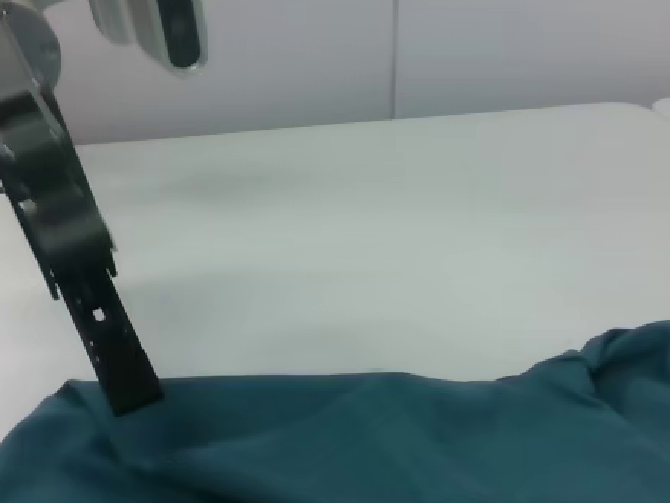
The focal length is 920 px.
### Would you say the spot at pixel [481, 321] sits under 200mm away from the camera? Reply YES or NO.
NO

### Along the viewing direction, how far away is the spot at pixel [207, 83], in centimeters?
about 80.0cm

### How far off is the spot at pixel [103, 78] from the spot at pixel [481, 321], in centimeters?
about 44.5cm

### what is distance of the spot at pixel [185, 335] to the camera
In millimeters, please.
about 468mm

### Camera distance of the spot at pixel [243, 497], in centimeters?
about 34.0cm

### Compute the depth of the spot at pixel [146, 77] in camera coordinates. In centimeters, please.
about 78.8cm

